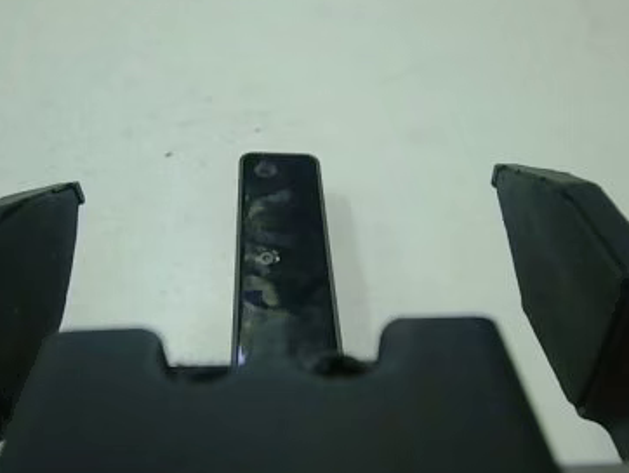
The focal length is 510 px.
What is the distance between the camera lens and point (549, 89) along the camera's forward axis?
25.2 cm

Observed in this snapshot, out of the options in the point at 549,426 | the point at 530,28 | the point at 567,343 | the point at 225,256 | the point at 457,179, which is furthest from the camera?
the point at 530,28

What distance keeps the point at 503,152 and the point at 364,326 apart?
4.24 inches

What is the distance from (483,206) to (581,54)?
144 mm

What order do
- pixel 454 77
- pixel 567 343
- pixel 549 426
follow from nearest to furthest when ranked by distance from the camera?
1. pixel 567 343
2. pixel 549 426
3. pixel 454 77

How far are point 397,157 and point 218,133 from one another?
73 mm

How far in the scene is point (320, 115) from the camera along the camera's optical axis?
220mm

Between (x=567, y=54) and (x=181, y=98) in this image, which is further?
(x=567, y=54)

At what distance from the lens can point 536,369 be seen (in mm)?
152

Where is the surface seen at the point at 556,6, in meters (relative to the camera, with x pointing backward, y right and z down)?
(-0.315, 0.148, -0.141)

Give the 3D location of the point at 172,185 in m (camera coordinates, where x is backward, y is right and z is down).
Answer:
(-0.183, -0.051, -0.019)

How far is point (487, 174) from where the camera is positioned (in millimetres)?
205

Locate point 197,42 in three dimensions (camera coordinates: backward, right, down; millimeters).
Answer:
(-248, -58, -96)

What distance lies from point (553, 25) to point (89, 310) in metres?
0.290

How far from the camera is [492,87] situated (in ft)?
0.814

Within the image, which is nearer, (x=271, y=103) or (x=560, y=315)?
(x=560, y=315)

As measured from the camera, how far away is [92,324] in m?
0.145

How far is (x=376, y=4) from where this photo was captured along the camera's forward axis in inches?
11.58

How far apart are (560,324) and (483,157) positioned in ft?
0.430

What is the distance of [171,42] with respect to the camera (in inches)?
9.64

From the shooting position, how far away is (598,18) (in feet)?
1.021

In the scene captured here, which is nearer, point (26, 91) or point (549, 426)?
point (549, 426)

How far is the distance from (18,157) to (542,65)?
0.813 feet
